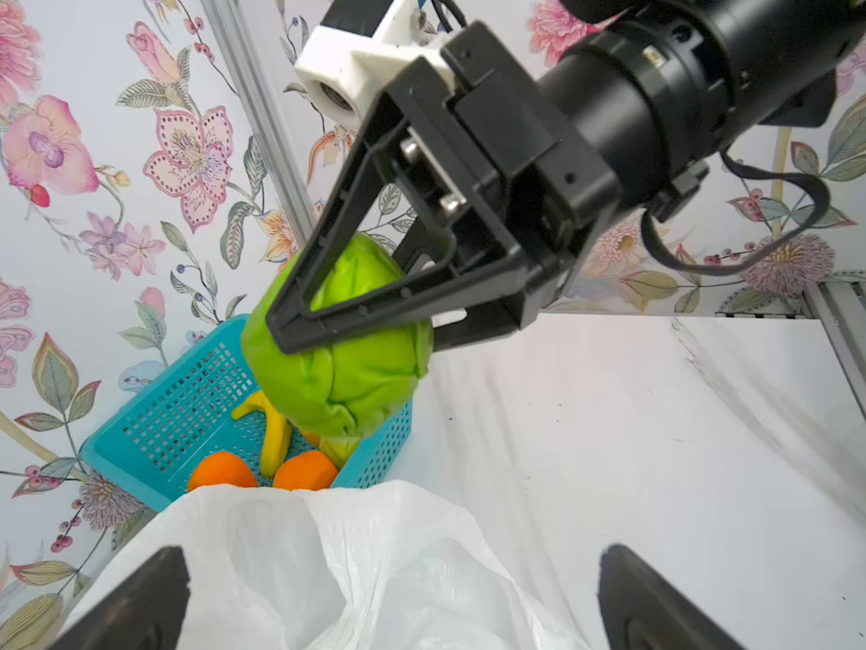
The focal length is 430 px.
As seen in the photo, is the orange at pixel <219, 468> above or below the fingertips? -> The orange at pixel <219, 468> appears above the fingertips in the photo.
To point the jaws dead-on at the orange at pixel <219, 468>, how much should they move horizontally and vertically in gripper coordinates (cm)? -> Move 18.6 cm to the left and 25.0 cm down.
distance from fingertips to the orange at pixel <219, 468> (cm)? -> 43.0 cm in a straight line.
